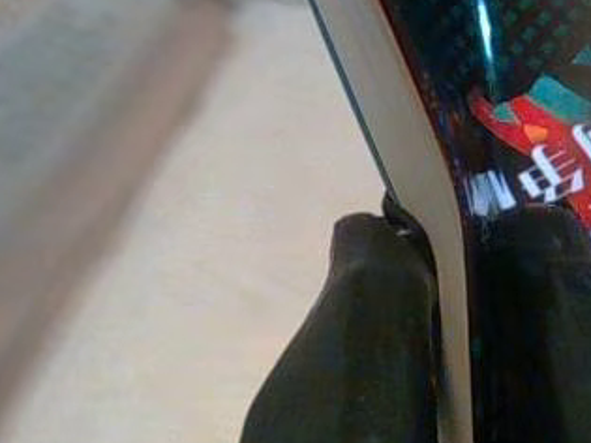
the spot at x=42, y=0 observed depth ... 62 centimetres
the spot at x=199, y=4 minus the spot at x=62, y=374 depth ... 32 centimetres
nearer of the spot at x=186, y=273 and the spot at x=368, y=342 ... the spot at x=368, y=342
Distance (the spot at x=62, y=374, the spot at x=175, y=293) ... 10 centimetres
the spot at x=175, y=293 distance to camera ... 59 centimetres
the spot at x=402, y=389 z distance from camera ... 7 centimetres
